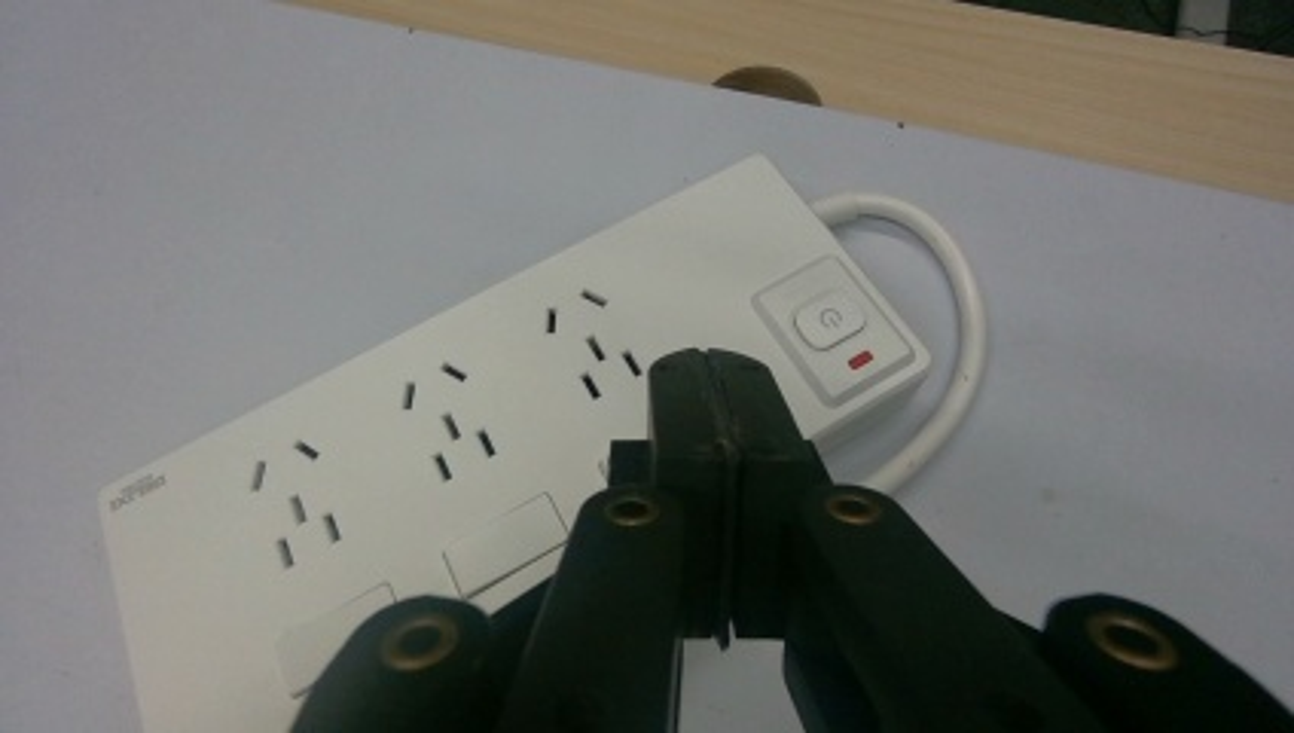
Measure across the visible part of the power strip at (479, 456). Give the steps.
Physical size ~ 20.9 cm
Edge pixels: (129, 643), (848, 260)
Size in pixels = sqrt((848 - 129)**2 + (643 - 260)**2) = 815 px
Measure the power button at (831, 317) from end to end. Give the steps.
Physical size ~ 1.7 cm
Edge pixels: (803, 334), (856, 303)
Size in pixels = sqrt((856 - 803)**2 + (334 - 303)**2) = 61 px
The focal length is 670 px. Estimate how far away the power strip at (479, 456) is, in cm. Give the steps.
Depth = focal length * physical size / size in pixels = 670 * 20.9 / 815 = 17.2 cm
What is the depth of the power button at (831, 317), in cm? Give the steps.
Depth = focal length * physical size / size in pixels = 670 * 1.7 / 61 = 18.7 cm
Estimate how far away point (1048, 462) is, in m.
0.18
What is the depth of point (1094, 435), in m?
0.19
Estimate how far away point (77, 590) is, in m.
0.19
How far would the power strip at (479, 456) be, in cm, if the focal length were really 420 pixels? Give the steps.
Depth = focal length * physical size / size in pixels = 420 * 20.9 / 815 = 10.8 cm
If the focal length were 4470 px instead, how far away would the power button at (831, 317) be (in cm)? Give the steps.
Depth = focal length * physical size / size in pixels = 4470 * 1.7 / 61 = 124.6 cm
